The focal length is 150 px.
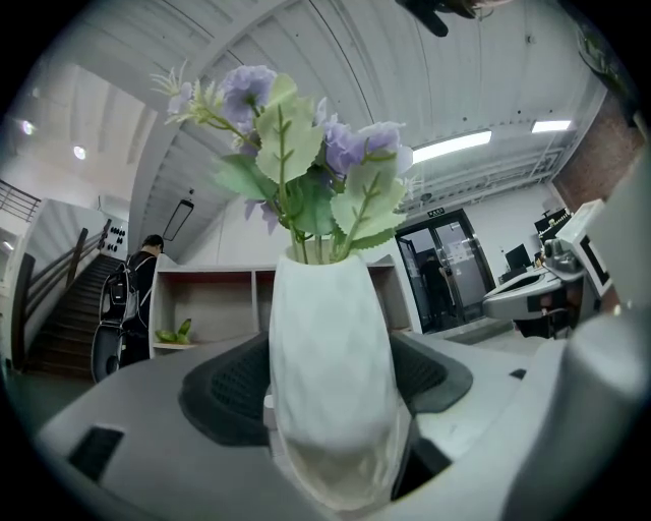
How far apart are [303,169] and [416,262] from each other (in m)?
3.44

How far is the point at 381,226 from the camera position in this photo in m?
0.08

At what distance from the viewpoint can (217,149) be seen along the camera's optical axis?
1152 millimetres

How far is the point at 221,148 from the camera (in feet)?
3.81

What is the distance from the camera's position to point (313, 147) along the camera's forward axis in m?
0.06

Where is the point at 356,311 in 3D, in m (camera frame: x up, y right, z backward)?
(-0.024, 0.013, -0.067)

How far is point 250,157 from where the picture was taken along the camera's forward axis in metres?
0.07

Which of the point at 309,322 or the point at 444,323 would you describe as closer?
the point at 309,322

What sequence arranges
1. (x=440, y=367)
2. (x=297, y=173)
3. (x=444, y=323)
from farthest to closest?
(x=444, y=323) → (x=297, y=173) → (x=440, y=367)

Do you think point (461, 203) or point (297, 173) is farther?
point (461, 203)

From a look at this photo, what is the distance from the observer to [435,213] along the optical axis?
2515 millimetres

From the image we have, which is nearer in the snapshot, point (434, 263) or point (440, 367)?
point (440, 367)

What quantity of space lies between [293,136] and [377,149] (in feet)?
0.14

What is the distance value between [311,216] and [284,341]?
63 mm

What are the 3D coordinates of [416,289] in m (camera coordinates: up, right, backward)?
(-0.601, 1.810, -2.833)

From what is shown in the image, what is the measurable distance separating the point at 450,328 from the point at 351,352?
3493 millimetres

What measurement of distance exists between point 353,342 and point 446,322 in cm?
345.4

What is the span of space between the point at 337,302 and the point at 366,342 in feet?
0.07

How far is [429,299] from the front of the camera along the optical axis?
2.67 metres

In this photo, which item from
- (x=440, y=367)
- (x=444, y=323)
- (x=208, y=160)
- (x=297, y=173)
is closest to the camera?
(x=440, y=367)

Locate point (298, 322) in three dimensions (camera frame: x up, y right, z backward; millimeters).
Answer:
(-27, -12, -63)

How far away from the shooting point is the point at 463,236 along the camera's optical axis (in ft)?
8.41

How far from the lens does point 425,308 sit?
8.744 ft
